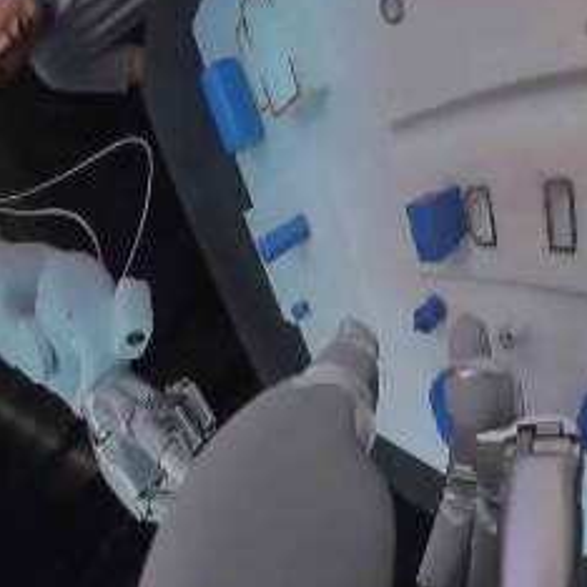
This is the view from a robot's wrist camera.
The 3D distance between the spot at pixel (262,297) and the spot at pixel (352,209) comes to 262 millimetres.
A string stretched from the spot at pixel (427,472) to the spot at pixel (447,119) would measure 257 millimetres.
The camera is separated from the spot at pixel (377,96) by 167 millimetres.
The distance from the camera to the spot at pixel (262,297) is 464 millimetres.
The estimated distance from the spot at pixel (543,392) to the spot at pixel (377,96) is 151 millimetres.
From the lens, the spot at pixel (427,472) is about 285 millimetres away.
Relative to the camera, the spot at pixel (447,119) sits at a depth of 138 millimetres.
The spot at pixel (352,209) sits 218 millimetres from the camera.
